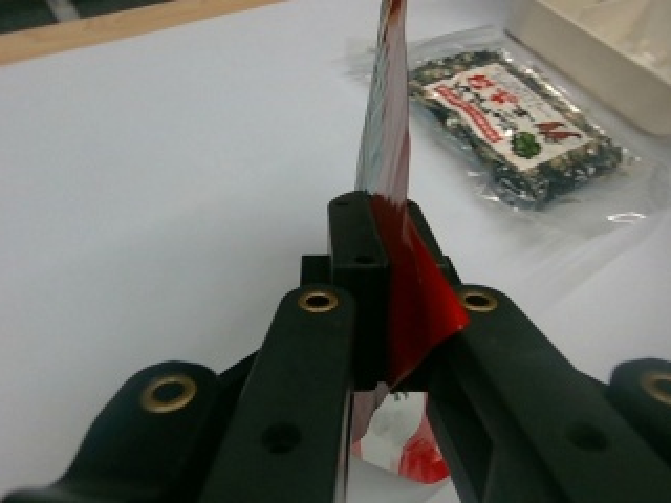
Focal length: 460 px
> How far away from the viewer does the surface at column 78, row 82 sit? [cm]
approx. 36.2 centimetres
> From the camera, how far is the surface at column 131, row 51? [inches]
approx. 15.5 inches
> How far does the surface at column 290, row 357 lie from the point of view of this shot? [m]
approx. 0.064 metres
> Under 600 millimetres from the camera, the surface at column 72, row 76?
yes
